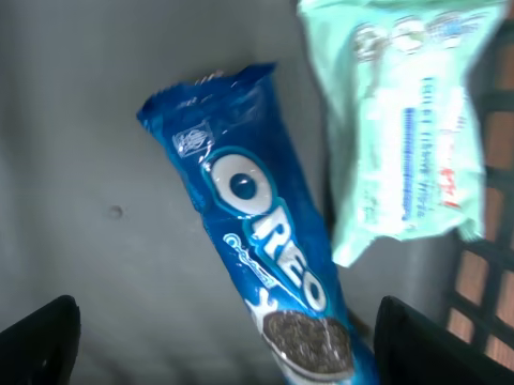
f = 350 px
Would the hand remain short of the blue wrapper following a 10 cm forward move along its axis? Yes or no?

no

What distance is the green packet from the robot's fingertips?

12.6 cm

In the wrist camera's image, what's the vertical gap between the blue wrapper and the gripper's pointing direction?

3.7 cm up

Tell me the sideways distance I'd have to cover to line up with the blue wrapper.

0.3 cm left

